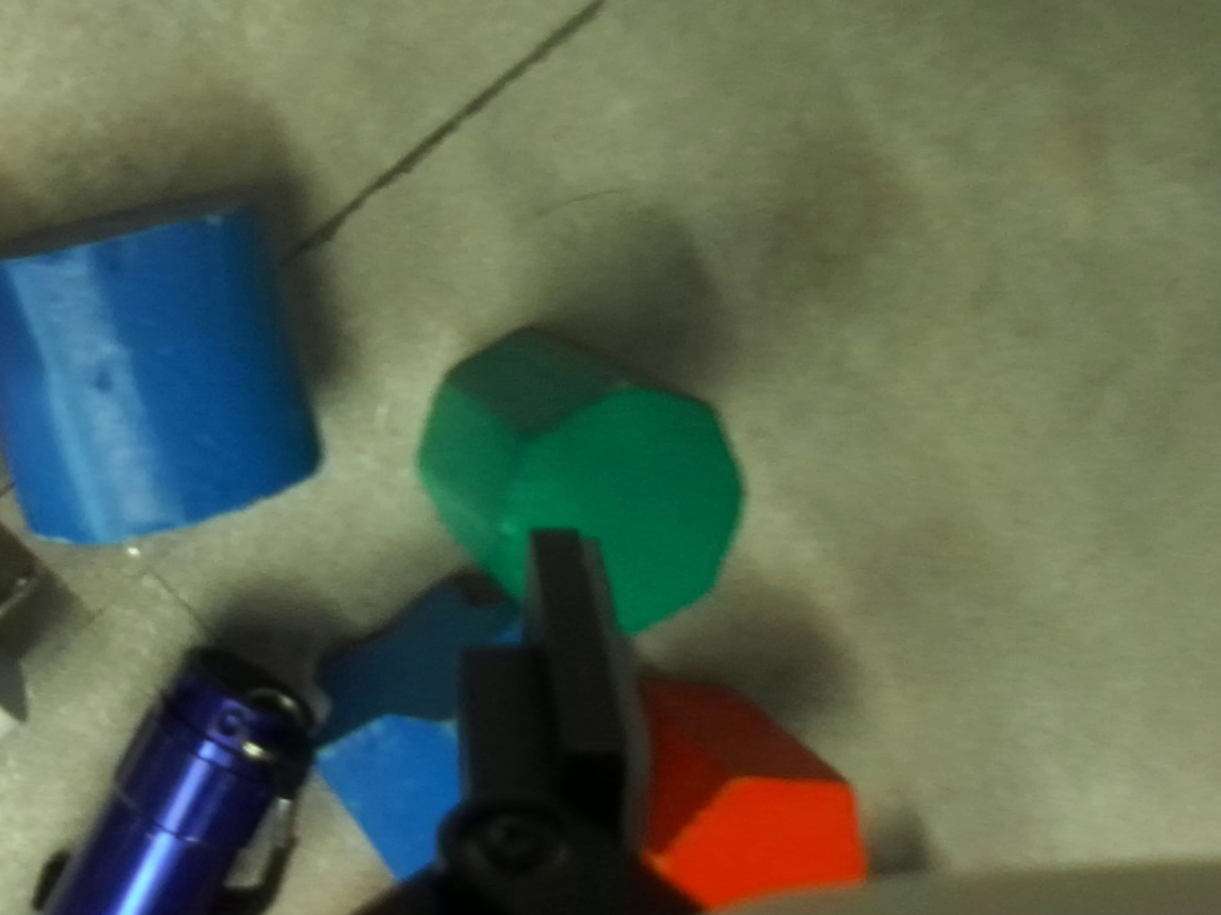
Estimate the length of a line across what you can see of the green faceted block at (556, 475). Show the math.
True span: about 5.2 cm
Endpoints: (426, 425), (729, 543)
Apparent span = sqrt((729 - 426)^2 + (543 - 425)^2) = 325 px
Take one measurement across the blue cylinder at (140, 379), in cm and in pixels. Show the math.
True span: about 4.2 cm
Endpoints: (96, 223), (182, 526)
Apparent span = sqrt((182 - 96)^2 + (526 - 223)^2) = 315 px
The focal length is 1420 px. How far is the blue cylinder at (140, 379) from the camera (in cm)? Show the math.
Distance = focal length * true span / apparent span = 1420 * 4.2 / 315 = 18.9 cm
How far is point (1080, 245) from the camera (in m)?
0.259
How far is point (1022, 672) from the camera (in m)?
0.286
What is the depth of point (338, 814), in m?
0.253
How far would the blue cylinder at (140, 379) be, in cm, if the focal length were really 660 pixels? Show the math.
Distance = focal length * true span / apparent span = 660 * 4.2 / 315 = 8.8 cm
